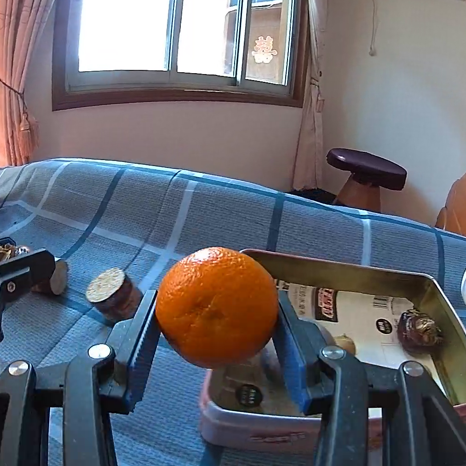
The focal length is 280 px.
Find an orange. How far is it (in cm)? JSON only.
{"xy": [216, 301], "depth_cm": 9.1}
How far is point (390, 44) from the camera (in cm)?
160.5
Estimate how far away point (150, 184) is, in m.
0.34
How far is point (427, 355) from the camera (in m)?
0.18
